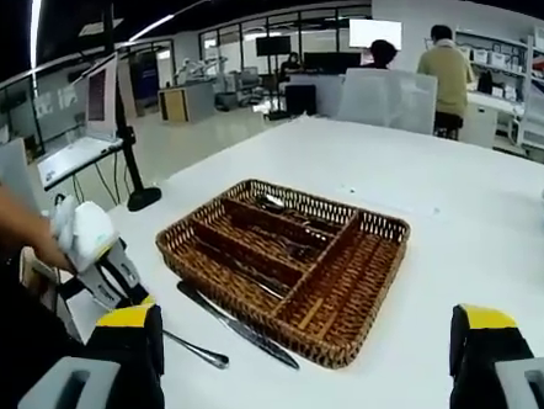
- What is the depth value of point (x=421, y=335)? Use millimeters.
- Roughly 255 mm.
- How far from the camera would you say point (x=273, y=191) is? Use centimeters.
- Roughly 53.5 cm.
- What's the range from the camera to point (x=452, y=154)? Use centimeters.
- Roughly 72.8 cm.
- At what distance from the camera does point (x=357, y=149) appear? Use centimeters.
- Roughly 81.1 cm.
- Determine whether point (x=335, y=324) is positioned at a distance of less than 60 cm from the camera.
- Yep.
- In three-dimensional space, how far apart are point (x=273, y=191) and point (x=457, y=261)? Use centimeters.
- Roughly 37.6 cm.
